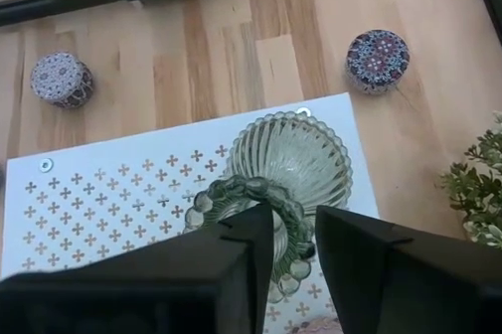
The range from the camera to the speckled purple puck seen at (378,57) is 32.9 cm.
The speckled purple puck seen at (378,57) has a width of 6.1 cm.
